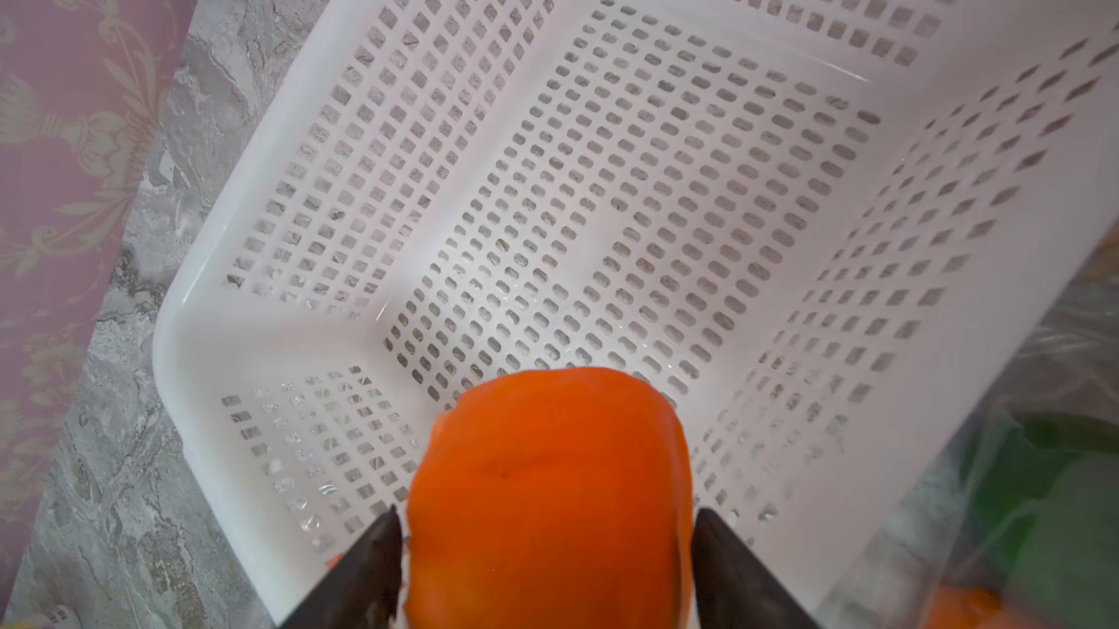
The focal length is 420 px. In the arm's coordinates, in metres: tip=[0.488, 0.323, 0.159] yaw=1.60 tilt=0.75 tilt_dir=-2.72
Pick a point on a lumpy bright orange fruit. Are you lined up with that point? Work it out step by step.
Lumpy bright orange fruit: pixel (550, 507)
Where the gripper would land if lowered vertically: (542, 535)
Gap right in the picture ≈ 0.008 m
Gap up in the picture ≈ 0.011 m
Picture right, in the arm's axes = (cos(yaw), sin(yaw)) = (cos(1.60), sin(1.60)) = (-0.029, 1.000)
Picture up, in the arm's axes = (-sin(yaw), cos(yaw)) = (-1.000, -0.029)
Move = gap right · picture right + gap up · picture up = 0.008 · (-0.029, 1.000) + 0.011 · (-1.000, -0.029) = (-0.011, 0.008) m
Target = tip + move = (0.488, 0.323) + (-0.011, 0.008) = (0.477, 0.331) m
Distance to move = √((-0.011)² + 0.008²) = 0.014 m
Lined up (within 0.02 m)? 0.014 < 0.02, so yes
